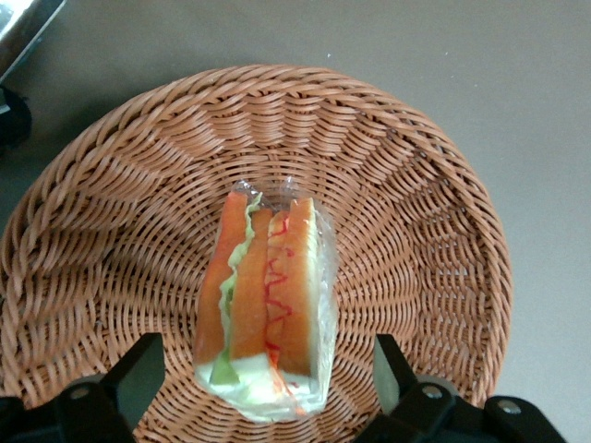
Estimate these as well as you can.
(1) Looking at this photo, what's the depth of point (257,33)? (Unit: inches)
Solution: 8.9 in.
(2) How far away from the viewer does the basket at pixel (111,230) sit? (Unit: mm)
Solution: 209 mm.
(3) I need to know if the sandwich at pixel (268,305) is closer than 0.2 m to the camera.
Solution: Yes.
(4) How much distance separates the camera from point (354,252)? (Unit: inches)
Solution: 9.5 in.
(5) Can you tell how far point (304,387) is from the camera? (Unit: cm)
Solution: 12.5 cm.
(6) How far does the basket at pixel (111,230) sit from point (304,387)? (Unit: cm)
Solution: 15.0 cm.
